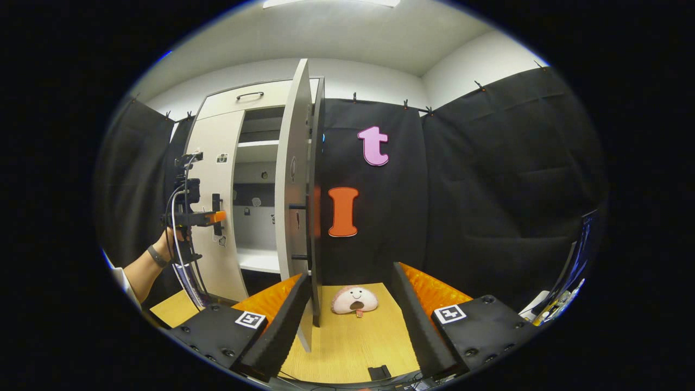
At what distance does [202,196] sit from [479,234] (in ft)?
3.42

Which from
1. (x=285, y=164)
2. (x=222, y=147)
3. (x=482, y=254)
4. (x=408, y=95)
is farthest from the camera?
(x=408, y=95)

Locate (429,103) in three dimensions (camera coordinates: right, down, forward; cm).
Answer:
(70.6, -95.0, 119.0)

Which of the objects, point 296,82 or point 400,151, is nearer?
point 296,82

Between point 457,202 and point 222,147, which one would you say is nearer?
point 222,147

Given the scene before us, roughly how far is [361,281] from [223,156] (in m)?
0.84

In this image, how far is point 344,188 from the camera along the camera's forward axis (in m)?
0.80

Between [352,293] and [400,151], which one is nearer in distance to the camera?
[352,293]

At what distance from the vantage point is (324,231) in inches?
30.82

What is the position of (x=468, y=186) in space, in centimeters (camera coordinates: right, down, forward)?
(59.0, -7.4, 71.0)

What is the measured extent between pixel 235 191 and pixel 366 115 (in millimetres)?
778

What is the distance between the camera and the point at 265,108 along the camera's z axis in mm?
383

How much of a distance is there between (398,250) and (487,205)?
0.51 m

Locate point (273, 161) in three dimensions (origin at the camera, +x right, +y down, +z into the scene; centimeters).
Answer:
(-30.8, -18.0, 65.2)

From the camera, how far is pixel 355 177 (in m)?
0.81

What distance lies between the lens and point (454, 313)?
0.187 feet

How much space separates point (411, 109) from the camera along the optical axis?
896 mm

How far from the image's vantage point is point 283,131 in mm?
213

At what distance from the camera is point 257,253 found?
0.54 meters

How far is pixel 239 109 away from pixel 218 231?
37.9cm

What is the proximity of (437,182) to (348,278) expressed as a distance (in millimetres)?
752

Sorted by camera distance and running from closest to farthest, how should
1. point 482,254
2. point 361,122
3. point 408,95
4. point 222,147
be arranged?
1. point 222,147
2. point 482,254
3. point 361,122
4. point 408,95

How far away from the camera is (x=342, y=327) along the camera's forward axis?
1.584ft
